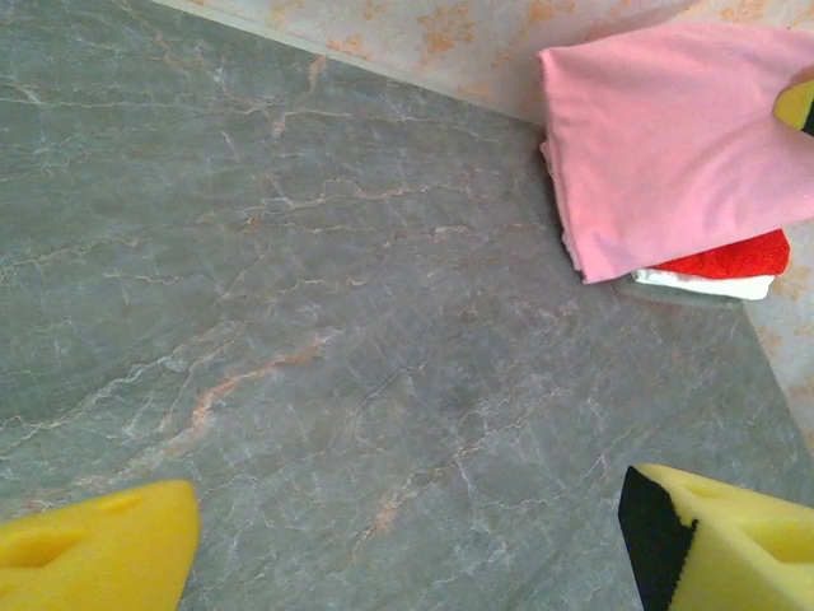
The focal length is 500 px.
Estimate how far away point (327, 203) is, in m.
0.339
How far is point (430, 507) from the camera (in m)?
0.289
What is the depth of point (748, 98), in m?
0.386
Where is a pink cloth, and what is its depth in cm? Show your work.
Location: (674, 164)
Endpoints: (664, 26), (710, 249)
Size in pixels = sqrt((710 - 664)^2 + (249 - 26)^2) = 228 px
Physical size ≈ 18.6 cm
Depth = focal length * physical size / size in pixels = 500 * 18.6 / 228 = 40.8 cm
